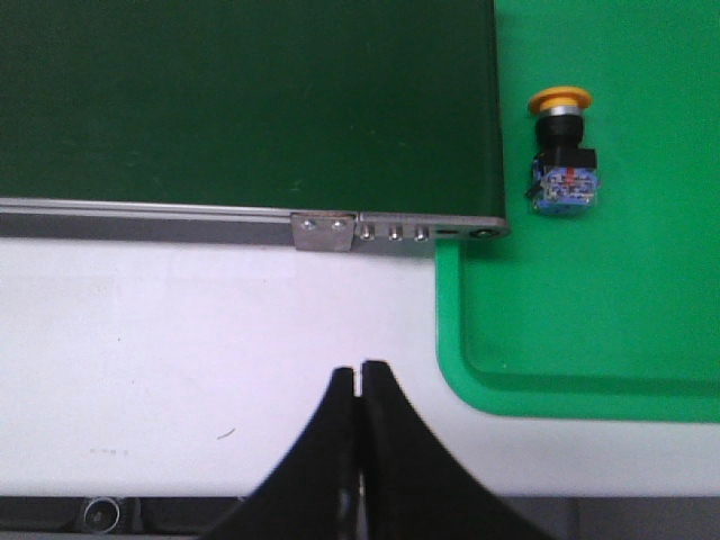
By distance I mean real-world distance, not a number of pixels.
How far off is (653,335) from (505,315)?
91 millimetres

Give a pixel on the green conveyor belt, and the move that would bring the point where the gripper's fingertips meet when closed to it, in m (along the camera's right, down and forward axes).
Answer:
(248, 101), offset (-0.059, -0.112, 0.172)

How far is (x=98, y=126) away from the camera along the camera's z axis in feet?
0.914

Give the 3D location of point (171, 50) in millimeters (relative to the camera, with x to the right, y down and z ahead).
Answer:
(-97, -108, 292)

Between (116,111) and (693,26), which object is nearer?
(116,111)

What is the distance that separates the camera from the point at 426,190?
284 millimetres

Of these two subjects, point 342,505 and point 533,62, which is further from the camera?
point 533,62

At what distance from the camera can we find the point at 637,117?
0.381 metres

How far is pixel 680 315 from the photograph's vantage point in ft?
1.131

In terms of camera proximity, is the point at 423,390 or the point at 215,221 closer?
the point at 215,221

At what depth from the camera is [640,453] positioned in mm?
316

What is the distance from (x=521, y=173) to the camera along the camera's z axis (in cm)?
36.3

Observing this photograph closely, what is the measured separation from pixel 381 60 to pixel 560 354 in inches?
7.87

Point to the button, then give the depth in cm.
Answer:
[563, 154], 33.4 cm

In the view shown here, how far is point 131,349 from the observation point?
0.318 metres

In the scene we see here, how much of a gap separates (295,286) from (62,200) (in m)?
0.131

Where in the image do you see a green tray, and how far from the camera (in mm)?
[585, 336], 337 mm

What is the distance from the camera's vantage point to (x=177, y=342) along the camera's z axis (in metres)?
0.320

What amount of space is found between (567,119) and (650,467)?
0.207m

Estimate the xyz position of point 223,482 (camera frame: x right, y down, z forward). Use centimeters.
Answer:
(-7.2, 12.2, 30.1)
